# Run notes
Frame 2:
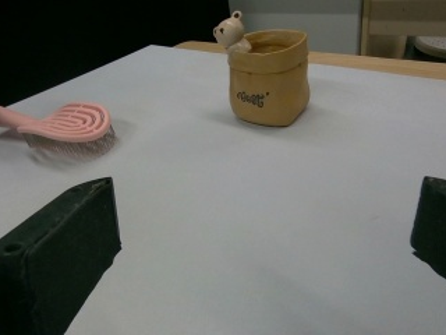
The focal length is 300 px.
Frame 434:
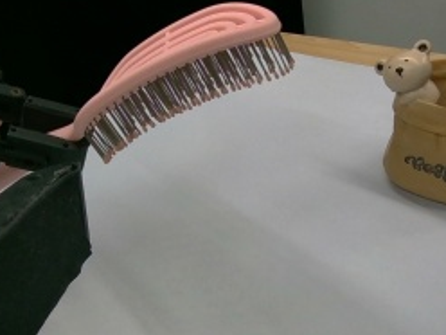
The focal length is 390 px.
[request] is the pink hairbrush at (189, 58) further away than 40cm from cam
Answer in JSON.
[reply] {"result": false}
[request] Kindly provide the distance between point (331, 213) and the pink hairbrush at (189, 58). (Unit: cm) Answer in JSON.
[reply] {"result_cm": 16.4}
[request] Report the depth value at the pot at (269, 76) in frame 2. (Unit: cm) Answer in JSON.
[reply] {"result_cm": 27.4}
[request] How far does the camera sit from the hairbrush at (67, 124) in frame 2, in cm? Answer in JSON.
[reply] {"result_cm": 34.5}
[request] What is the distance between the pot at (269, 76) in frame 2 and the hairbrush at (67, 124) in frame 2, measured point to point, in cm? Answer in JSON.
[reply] {"result_cm": 23.0}
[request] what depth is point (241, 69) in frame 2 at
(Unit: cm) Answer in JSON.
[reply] {"result_cm": 28.5}
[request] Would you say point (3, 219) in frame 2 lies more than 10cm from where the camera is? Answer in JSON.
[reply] {"result": true}
